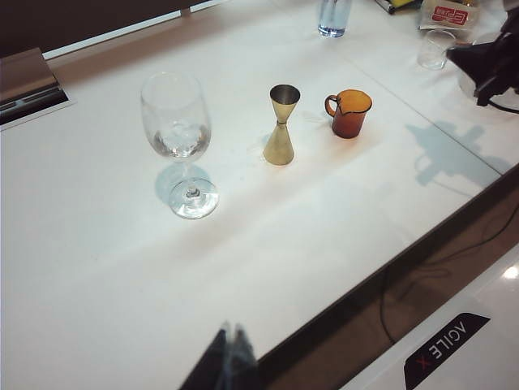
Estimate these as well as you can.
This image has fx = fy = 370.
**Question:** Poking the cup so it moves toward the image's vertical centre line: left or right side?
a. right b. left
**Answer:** a.

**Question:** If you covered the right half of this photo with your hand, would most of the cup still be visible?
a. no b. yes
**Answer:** a.

